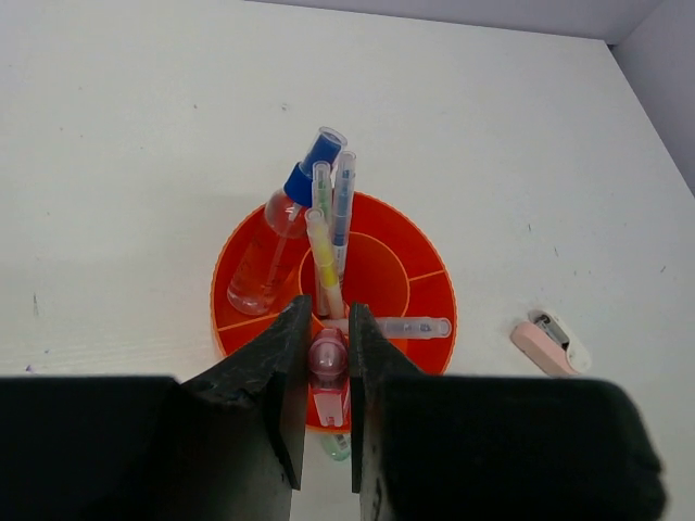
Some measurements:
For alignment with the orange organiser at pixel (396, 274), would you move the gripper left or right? right
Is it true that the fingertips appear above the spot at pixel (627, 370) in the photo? yes
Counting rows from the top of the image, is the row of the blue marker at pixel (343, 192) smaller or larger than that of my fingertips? smaller
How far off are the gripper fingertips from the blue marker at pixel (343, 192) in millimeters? approx. 72 mm
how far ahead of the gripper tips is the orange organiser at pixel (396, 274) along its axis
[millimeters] approx. 69 mm
